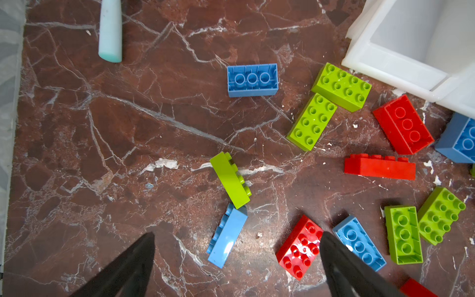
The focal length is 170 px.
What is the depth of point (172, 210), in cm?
22.8
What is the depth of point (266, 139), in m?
0.231
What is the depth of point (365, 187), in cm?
22.5
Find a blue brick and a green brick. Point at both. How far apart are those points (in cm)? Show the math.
Blue brick: at (227, 239), depth ≈ 19.4 cm
Green brick: at (230, 180), depth ≈ 19.7 cm
Gap across the image ≈ 6.4 cm
Depth gap = 19.7 - 19.4 = 0.3 cm
Distance = √(gap across the image² + depth gap²) = √(6.4² + 0.3²) = 6.4 cm
